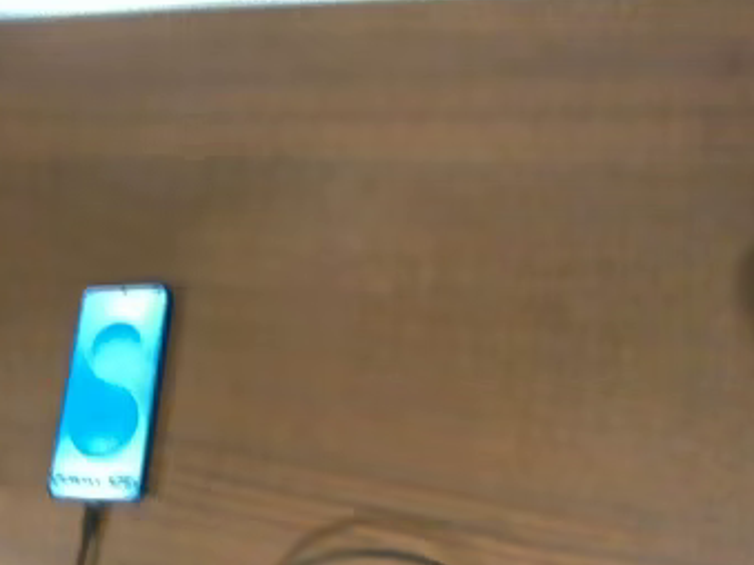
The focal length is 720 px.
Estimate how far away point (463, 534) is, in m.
0.442
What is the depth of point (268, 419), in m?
0.495
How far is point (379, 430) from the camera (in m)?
0.475
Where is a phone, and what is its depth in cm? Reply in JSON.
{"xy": [118, 348], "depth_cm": 53.1}
